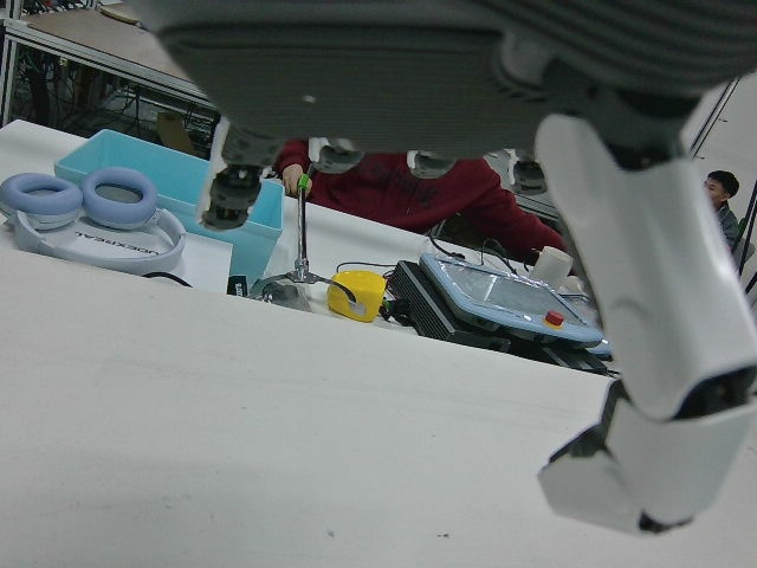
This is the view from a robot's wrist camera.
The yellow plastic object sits 86.2 cm from the camera.
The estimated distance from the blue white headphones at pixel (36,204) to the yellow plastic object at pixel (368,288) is 45.5 cm.
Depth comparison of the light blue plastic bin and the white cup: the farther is the white cup.
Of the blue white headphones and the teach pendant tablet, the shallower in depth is the blue white headphones.
